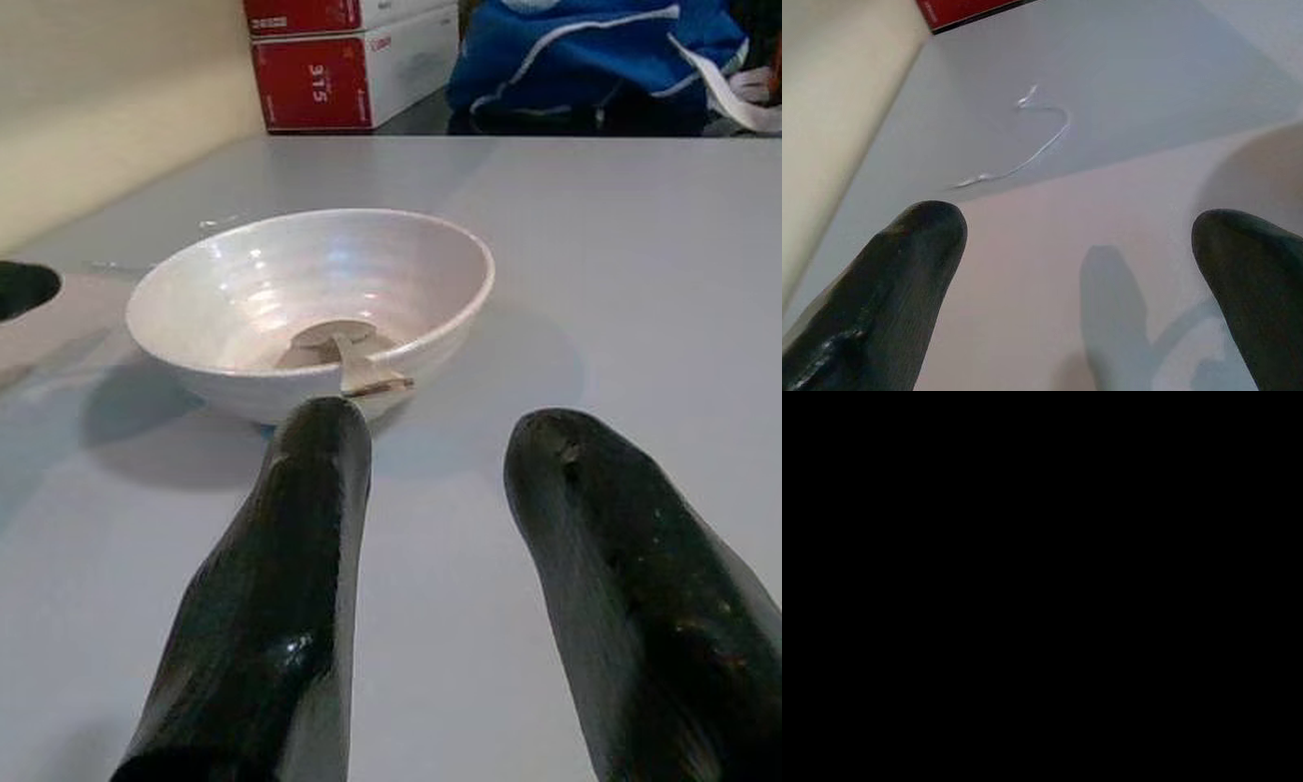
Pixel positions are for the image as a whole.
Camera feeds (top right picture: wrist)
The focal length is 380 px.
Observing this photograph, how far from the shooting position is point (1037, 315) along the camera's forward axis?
168mm

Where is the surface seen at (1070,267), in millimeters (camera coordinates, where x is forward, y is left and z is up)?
(180, -13, -34)

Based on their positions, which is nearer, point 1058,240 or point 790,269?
point 1058,240

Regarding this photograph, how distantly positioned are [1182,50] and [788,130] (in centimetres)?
29.7

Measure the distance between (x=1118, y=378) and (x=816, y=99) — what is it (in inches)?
11.70

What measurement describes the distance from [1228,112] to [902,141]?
0.262 metres

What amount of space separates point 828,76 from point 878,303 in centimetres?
32.4

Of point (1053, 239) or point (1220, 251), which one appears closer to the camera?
point (1220, 251)

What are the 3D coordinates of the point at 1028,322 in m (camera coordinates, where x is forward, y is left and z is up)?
(0.167, 0.006, -0.055)

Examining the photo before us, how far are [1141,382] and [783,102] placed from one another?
28.8 centimetres

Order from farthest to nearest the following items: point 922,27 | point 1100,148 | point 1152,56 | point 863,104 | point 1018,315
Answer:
point 922,27 → point 863,104 → point 1152,56 → point 1100,148 → point 1018,315

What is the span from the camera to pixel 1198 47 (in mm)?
290

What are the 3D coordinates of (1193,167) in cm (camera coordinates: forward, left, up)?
(20.1, -8.1, 1.5)

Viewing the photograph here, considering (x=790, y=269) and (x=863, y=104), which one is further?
(x=863, y=104)

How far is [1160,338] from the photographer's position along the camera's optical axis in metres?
0.145

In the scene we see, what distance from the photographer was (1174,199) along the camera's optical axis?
190mm

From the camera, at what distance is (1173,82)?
10.43 inches

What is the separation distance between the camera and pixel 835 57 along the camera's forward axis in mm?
335

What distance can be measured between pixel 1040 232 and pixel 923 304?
127 mm

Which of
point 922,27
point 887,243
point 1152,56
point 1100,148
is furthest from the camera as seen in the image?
point 922,27

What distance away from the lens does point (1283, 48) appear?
0.251 m

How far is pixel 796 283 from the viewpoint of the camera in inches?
9.56

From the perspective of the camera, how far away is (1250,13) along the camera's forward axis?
0.302 m
